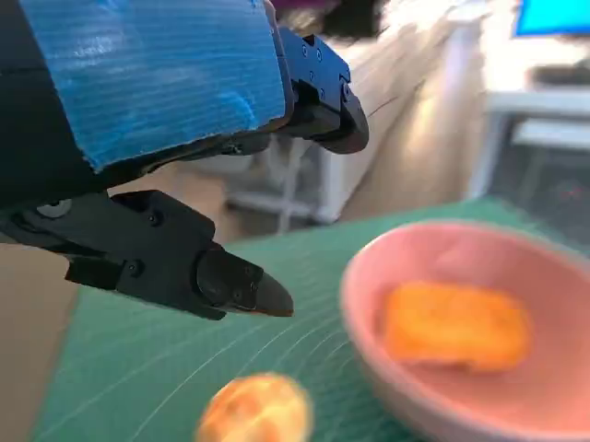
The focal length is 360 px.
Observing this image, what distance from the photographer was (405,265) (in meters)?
0.338

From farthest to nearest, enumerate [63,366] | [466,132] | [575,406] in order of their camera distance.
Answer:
[466,132], [63,366], [575,406]

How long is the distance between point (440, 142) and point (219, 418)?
176.8 cm

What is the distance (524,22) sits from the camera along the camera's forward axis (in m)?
0.857

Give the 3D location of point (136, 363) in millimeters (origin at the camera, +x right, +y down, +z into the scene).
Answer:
(-139, 124, 319)

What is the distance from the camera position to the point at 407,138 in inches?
70.43

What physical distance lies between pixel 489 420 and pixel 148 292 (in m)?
0.185

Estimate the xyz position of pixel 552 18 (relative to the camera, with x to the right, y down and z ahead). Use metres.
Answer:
(0.608, -0.481, 0.842)

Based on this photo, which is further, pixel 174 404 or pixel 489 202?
pixel 489 202

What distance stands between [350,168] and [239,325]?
1056 mm

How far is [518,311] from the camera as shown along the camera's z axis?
28.9 cm

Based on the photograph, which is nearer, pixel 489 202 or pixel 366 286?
pixel 366 286

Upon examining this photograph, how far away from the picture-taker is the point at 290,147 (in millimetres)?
1155

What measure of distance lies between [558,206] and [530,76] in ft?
1.607

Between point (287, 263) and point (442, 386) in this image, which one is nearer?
point (442, 386)

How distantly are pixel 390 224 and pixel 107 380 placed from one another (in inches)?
14.89

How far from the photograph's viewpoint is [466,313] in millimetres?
290

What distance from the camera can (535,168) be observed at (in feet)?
3.553

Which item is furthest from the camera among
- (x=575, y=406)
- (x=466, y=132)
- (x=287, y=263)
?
(x=466, y=132)

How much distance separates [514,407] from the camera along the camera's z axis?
0.865 ft

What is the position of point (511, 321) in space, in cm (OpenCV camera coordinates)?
(17.2, 7.8, 28.4)

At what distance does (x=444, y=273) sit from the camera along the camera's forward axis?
350mm

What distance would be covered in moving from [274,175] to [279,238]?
2.542ft
